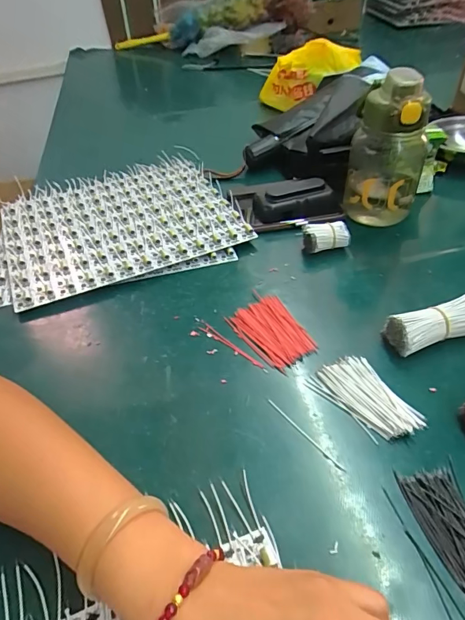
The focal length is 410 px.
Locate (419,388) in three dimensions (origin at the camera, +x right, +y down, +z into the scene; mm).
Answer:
(164, 69, 364)

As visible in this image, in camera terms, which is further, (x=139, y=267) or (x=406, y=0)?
(x=406, y=0)

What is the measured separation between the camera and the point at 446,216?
519mm

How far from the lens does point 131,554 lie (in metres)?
0.224

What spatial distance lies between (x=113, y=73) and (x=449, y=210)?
1042 mm

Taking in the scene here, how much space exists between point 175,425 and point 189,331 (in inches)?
4.20

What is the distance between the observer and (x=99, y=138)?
1257 millimetres

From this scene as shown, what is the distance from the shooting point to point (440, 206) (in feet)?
1.769

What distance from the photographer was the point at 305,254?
0.498m

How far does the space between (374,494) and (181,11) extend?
114.6 cm

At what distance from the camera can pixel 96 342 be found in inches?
16.53

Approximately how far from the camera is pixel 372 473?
314mm

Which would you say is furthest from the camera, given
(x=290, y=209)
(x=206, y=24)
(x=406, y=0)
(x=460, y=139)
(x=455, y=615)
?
(x=206, y=24)

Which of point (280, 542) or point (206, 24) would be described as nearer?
point (280, 542)

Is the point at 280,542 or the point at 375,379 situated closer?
the point at 280,542

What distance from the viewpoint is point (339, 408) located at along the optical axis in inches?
13.89

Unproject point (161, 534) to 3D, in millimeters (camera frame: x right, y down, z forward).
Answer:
(-40, 128, 236)

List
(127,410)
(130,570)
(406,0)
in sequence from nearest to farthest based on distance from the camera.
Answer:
(130,570)
(127,410)
(406,0)

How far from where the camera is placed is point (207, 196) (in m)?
0.585

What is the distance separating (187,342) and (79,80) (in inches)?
44.15

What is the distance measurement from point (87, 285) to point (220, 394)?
209mm

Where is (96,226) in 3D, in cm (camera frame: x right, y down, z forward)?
(-17.9, -11.0, 54.6)

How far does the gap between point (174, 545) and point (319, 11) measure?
1.062 metres
